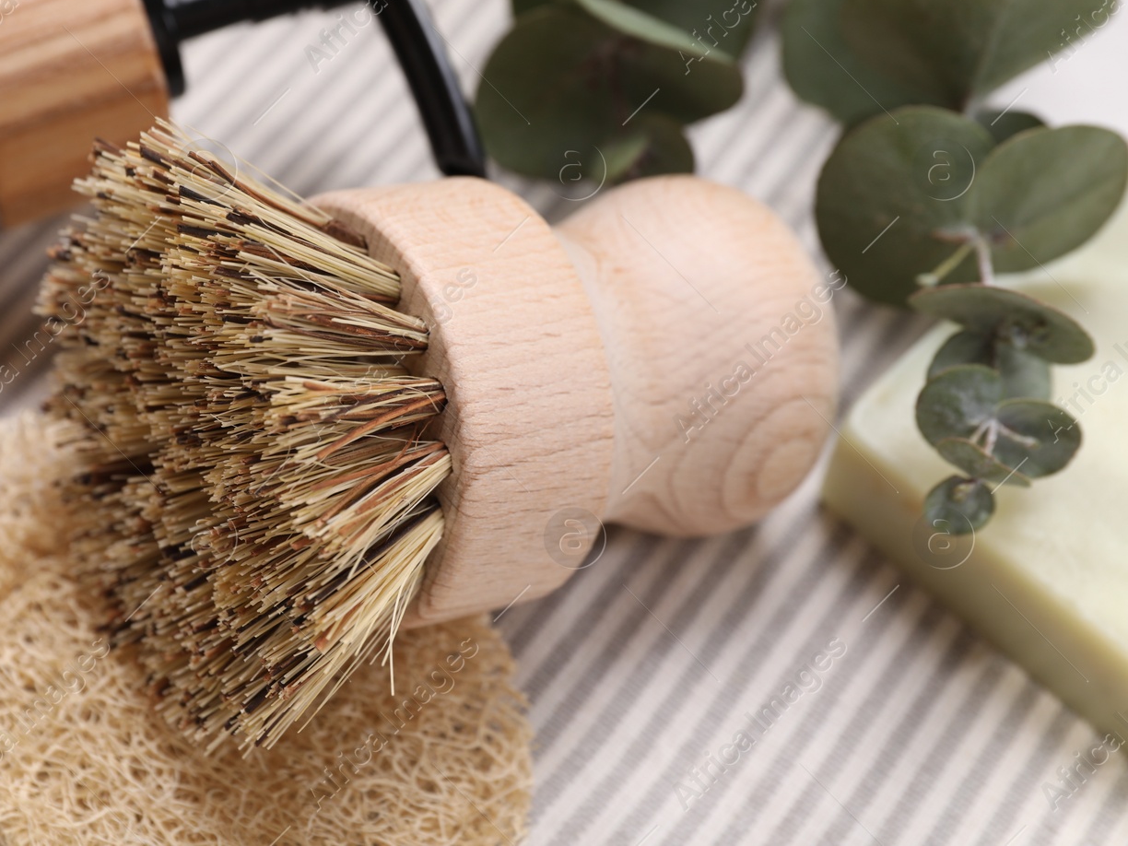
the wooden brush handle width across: 4.7 cm
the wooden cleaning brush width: 4.6 cm
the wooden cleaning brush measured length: 8.2 cm
